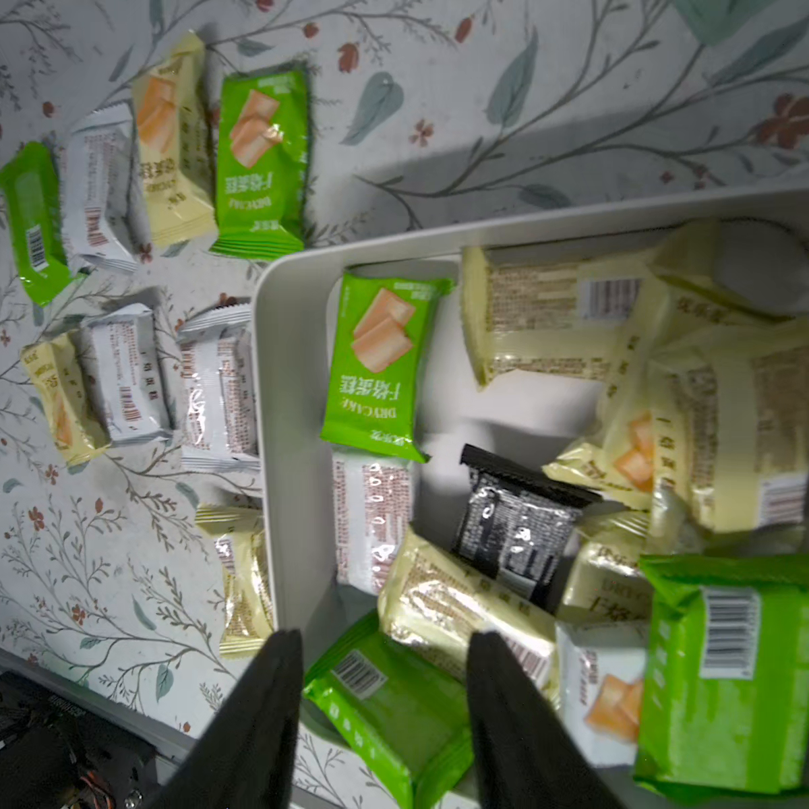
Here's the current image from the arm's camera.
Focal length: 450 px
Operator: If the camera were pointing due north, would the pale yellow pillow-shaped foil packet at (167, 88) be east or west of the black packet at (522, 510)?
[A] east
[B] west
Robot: B
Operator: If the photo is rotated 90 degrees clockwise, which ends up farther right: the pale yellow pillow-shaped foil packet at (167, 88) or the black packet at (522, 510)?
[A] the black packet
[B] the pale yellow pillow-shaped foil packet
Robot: B
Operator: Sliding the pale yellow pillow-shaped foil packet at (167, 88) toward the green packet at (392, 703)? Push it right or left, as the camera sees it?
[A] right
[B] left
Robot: A
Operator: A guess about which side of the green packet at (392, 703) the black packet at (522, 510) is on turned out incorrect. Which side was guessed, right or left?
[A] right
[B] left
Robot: B
